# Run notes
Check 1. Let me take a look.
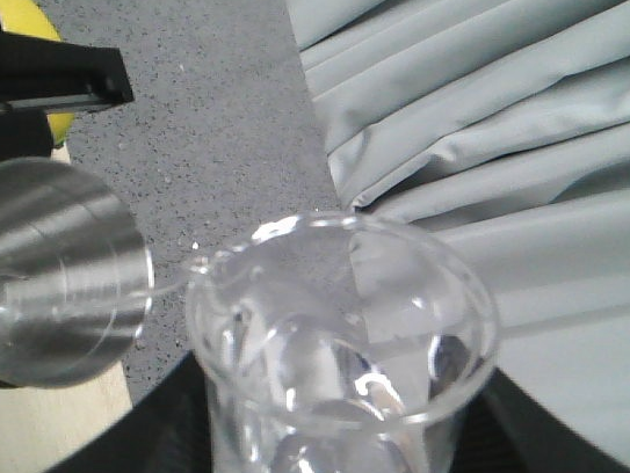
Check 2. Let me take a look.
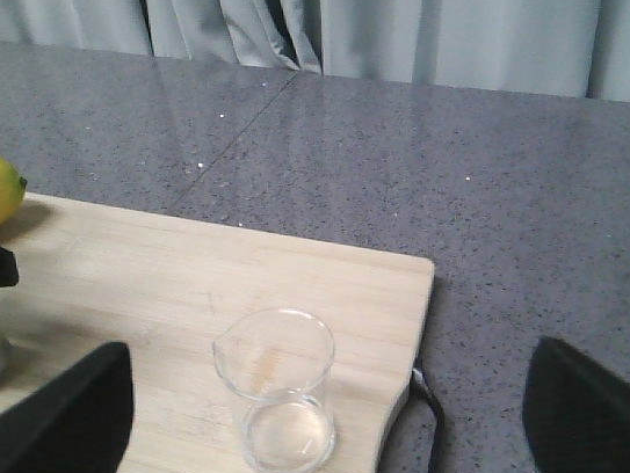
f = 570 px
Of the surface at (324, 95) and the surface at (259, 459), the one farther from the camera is the surface at (324, 95).
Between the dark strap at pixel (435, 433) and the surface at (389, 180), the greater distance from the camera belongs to the surface at (389, 180).
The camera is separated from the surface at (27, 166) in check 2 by 51.7 cm.
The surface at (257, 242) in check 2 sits 38.6 cm from the camera.
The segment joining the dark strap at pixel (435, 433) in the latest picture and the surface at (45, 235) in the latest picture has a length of 29.2 cm.
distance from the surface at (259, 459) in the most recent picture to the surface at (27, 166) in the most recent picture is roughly 38.2 cm
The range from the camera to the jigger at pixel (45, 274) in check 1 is 12.3 cm.
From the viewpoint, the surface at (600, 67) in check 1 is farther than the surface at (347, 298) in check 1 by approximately 32.6 cm.
